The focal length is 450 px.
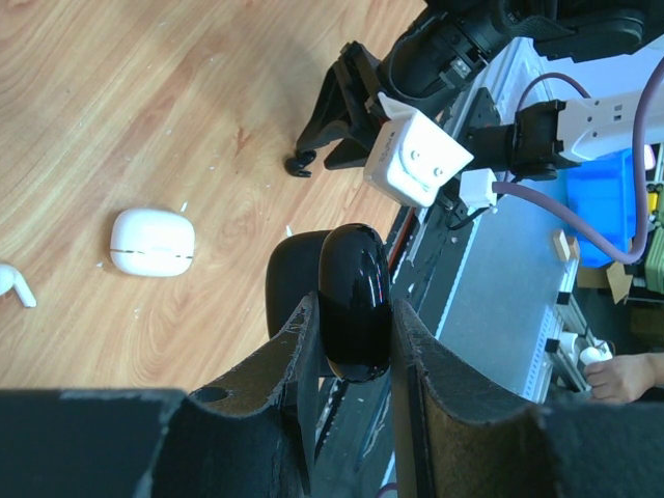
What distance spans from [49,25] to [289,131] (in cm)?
18.6

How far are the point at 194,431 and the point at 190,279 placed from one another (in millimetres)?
322

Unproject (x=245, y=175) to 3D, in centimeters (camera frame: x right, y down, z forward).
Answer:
(-7.1, -6.0, 37.6)

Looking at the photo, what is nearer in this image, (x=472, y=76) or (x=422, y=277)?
(x=472, y=76)

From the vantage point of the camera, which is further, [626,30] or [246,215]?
[246,215]

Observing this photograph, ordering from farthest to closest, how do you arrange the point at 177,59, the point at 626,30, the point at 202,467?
the point at 177,59, the point at 626,30, the point at 202,467

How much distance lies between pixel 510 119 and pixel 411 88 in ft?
1.637

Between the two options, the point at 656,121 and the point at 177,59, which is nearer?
the point at 177,59

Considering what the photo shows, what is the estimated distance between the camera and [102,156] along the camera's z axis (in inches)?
11.84

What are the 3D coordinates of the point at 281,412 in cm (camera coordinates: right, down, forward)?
(-0.7, 2.5, 6.8)

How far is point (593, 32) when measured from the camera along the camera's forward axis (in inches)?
9.34

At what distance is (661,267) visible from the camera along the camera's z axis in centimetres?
347.3

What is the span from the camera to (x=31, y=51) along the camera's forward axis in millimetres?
272

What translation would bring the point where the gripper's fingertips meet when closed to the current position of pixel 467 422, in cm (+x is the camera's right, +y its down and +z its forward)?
(0.6, -0.1, -10.3)

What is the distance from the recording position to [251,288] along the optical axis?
385mm

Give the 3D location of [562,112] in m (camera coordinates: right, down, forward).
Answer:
(0.265, -0.157, 0.498)

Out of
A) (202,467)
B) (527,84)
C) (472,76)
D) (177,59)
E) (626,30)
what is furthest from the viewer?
(527,84)

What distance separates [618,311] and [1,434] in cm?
492.1

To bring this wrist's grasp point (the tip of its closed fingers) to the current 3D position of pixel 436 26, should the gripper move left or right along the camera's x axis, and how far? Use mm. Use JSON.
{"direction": "right", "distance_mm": 59}

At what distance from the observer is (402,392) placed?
0.345 ft

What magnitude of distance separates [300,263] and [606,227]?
927 millimetres

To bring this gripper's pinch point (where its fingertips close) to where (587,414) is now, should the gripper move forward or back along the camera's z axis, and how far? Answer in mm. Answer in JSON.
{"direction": "back", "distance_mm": 116}

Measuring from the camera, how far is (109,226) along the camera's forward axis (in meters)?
0.306

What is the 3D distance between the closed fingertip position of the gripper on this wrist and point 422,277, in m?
0.424

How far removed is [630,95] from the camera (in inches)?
17.17

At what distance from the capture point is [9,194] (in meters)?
0.267

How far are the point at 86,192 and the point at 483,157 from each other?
474 millimetres
